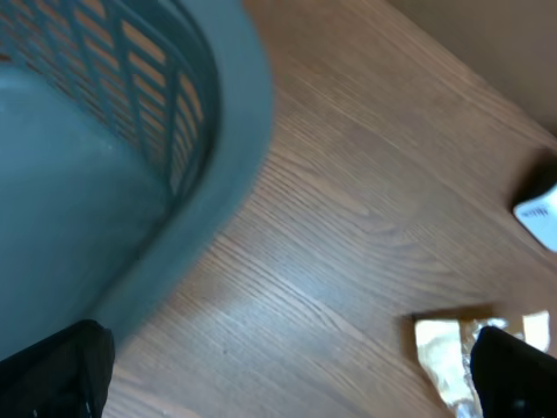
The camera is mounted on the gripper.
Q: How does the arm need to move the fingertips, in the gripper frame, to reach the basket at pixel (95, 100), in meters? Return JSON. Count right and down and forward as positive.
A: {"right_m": -0.160, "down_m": -0.017, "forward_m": 0.246}
